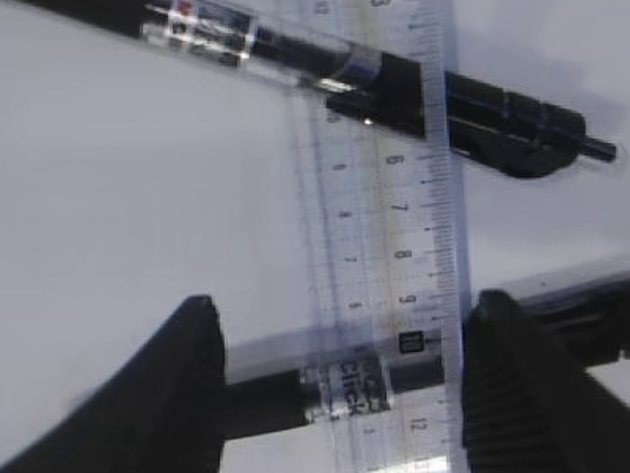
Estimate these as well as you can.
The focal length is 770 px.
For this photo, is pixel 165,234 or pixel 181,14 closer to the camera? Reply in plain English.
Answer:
Depth-wise, of pixel 165,234 and pixel 181,14, the nearer is pixel 181,14.
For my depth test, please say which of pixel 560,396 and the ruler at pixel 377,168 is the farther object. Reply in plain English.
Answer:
Out of pixel 560,396 and the ruler at pixel 377,168, the one further from the camera is the ruler at pixel 377,168.
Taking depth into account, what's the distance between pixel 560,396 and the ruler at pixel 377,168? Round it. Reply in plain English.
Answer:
The estimated distance from the ruler at pixel 377,168 to pixel 560,396 is 7cm.
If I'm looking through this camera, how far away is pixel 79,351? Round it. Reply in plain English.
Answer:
The estimated depth of pixel 79,351 from the camera is 17cm.
